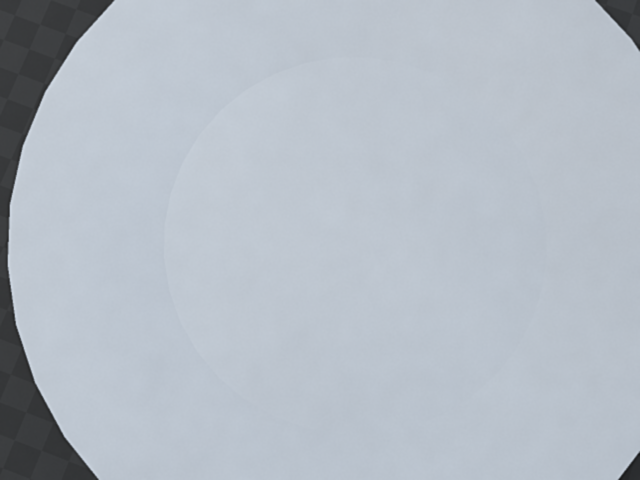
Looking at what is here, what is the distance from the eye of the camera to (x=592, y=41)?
1.216ft

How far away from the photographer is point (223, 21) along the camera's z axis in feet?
1.235

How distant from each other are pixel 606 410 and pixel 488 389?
0.036 metres

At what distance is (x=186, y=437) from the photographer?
1.160 feet

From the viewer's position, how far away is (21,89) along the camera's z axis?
384 millimetres

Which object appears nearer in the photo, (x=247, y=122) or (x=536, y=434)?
(x=536, y=434)

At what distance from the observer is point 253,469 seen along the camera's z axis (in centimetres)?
35.3

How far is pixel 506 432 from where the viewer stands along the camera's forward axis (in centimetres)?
35.6

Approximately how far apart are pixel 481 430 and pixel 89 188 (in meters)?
0.144

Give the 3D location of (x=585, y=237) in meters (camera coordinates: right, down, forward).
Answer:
(0.084, -0.001, 0.368)

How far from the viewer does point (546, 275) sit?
37.0cm

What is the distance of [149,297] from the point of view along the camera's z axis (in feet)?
1.201

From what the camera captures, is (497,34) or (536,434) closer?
(536,434)

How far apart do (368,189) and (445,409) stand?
74mm

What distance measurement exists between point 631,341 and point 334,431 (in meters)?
0.096

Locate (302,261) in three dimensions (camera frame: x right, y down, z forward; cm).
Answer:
(-0.6, 0.7, 37.1)

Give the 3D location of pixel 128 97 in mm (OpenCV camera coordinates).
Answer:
(-61, -46, 371)

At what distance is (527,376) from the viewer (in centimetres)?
36.2

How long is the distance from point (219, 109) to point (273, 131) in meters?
0.019
